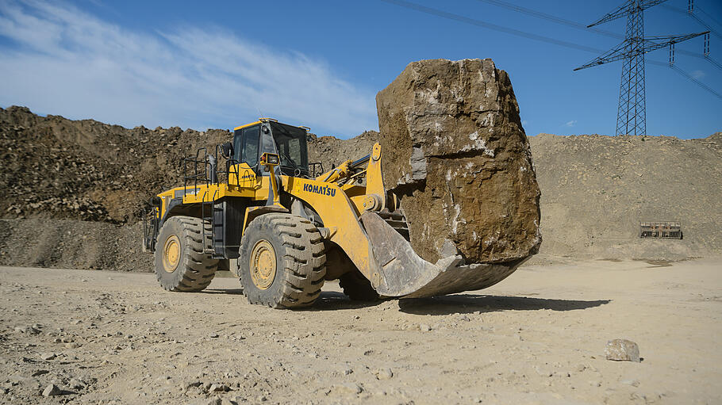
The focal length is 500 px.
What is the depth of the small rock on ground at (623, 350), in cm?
387.1
